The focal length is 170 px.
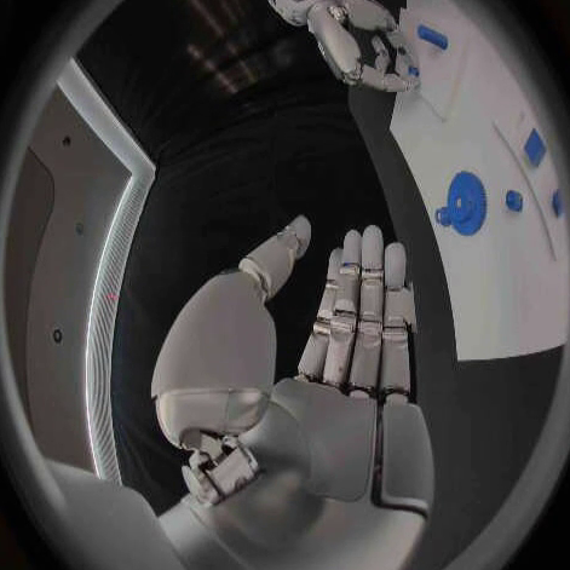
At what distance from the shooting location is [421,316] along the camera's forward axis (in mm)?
268

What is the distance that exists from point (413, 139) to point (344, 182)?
1.680 ft

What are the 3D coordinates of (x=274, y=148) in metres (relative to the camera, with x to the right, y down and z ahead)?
(-0.067, -0.642, 0.846)

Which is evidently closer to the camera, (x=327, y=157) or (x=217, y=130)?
(x=327, y=157)

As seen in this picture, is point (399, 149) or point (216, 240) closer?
point (399, 149)

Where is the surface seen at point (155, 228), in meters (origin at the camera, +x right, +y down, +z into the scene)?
(-1.022, -0.359, 1.046)

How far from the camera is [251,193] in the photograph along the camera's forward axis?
82.6 cm

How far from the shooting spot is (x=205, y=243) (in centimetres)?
84.8

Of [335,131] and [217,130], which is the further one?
[217,130]

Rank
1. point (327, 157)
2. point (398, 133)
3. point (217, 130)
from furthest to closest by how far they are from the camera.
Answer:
point (217, 130)
point (327, 157)
point (398, 133)

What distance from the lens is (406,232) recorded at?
31.3 centimetres

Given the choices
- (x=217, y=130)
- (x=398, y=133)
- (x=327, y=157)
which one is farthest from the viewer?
(x=217, y=130)

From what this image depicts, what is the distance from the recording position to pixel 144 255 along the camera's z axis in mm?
1032

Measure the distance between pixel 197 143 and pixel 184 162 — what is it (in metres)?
0.175

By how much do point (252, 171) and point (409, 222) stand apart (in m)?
0.837

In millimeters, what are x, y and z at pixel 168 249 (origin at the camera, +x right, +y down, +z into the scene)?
(-778, -189, 943)

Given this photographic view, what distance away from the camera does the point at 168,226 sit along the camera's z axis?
38.93 inches

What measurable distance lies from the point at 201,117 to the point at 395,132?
4.631 feet

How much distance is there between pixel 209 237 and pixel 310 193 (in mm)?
563

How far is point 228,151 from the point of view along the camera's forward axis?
95.3cm

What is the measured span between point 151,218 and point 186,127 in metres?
0.682

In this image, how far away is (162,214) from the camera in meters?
1.045

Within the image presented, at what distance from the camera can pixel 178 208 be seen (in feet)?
3.255
